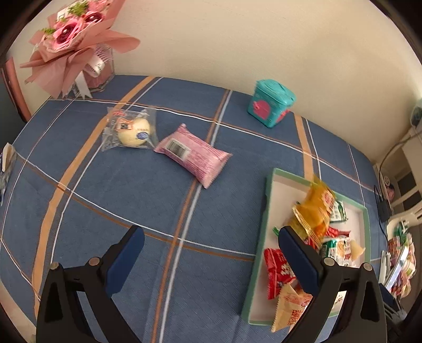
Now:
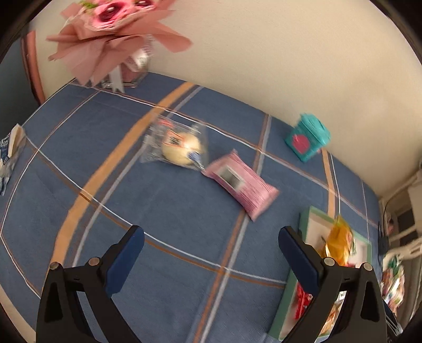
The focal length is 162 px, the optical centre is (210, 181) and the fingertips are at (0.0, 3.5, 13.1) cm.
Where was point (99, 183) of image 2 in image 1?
[71, 175]
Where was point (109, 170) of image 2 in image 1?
[79, 163]
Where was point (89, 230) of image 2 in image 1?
[64, 214]
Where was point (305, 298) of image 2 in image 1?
[279, 273]
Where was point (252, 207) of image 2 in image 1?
[200, 174]
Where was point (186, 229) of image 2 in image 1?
[139, 203]
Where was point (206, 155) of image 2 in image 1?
[155, 133]
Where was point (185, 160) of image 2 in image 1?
[136, 141]
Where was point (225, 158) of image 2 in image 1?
[173, 133]
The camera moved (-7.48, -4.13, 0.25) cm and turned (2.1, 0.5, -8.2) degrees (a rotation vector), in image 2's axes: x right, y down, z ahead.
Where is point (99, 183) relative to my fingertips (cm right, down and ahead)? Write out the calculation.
Match in image 1: (71, 175)
Lens distortion: too large to triangulate
Depth by eye ≈ 20.5 cm
Right of the camera ≈ -16.9 cm
Down from the camera ≈ 0.3 cm
From the fingertips = (right, down, depth) − fingertips = (-16.9, 0.3, 20.5) − (0.0, 3.5, 13.1) = (-16.9, -3.2, 7.4) cm
Is that point where the fingertips would close? no
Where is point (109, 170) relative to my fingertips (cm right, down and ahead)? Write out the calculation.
Match in image 1: (79, 163)
Lens distortion: too large to triangulate
Depth by eye ≈ 21.9 cm
Right of the camera ≈ -15.7 cm
Down from the camera ≈ -1.7 cm
From the fingertips = (right, down, depth) − fingertips = (-15.7, -1.7, 21.9) − (0.0, 3.5, 13.1) = (-15.7, -5.2, 8.8) cm
Is that point where the fingertips would close? no
